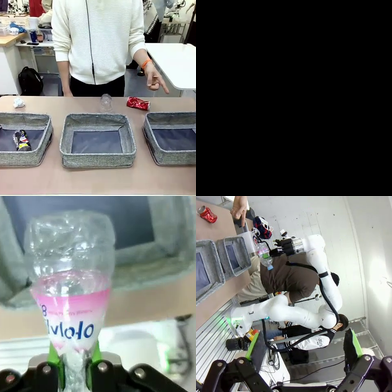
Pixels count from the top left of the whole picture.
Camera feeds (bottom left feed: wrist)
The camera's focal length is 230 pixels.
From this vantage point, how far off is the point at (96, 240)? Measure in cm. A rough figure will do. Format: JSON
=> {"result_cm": 10}
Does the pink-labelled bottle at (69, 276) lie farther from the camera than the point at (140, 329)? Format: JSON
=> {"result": false}
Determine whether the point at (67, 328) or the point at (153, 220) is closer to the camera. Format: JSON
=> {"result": "point at (67, 328)"}
